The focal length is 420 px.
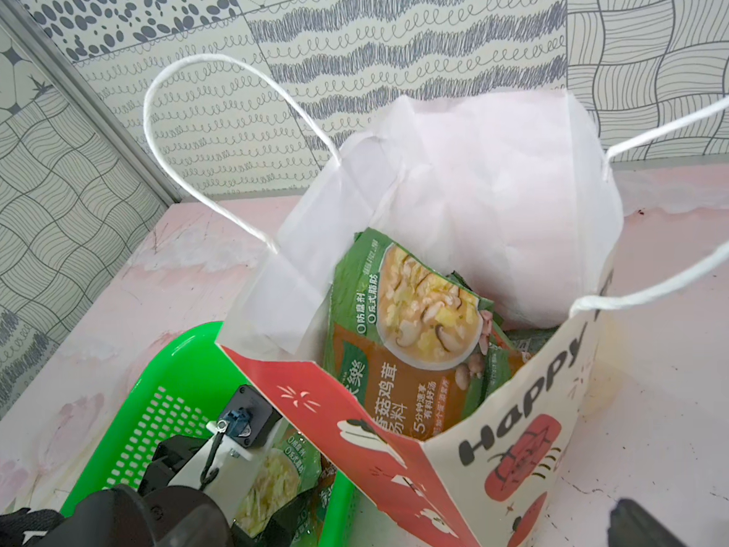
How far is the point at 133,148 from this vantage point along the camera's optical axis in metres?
0.887

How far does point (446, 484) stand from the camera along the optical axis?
14.7 cm

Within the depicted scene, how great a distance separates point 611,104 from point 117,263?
0.897m

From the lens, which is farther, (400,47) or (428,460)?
(400,47)

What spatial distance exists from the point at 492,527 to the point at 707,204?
0.453 m

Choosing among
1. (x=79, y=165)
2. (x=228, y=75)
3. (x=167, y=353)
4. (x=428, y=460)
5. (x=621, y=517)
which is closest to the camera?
(x=621, y=517)

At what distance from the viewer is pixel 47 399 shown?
66.0cm

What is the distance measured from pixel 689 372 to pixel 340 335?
32.1 cm

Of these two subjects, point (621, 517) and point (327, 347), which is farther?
point (327, 347)

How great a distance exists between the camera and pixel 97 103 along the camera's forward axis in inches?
32.52

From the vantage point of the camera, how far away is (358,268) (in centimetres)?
27.2

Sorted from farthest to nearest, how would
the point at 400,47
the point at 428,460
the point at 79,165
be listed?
the point at 79,165 → the point at 400,47 → the point at 428,460

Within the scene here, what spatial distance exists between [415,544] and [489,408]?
27.8cm

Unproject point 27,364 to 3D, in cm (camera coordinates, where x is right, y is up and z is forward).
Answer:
(-54.6, -14.1, 74.4)

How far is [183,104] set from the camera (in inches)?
29.88

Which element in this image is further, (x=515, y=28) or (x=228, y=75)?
(x=228, y=75)

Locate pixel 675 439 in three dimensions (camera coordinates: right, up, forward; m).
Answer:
(0.260, -0.128, 0.314)

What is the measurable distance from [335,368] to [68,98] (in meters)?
0.822

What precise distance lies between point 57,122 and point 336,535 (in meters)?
0.823

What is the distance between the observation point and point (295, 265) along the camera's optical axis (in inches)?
9.54

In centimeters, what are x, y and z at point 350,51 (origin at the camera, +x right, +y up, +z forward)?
(-1.5, 28.1, 57.8)

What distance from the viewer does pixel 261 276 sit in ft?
0.743

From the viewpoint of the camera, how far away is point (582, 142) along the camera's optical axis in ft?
0.695
